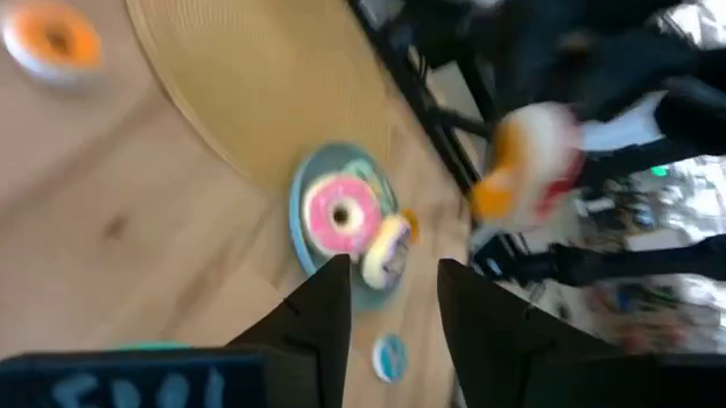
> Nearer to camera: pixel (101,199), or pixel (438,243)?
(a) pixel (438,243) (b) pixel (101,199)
(b)
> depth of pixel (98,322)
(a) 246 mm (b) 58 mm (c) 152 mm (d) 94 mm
(a)
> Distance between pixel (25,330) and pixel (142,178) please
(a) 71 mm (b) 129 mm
(b)
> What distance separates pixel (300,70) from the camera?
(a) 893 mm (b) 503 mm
(b)
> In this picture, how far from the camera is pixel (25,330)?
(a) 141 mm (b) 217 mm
(b)
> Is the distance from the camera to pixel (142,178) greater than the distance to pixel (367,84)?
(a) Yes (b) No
(b)
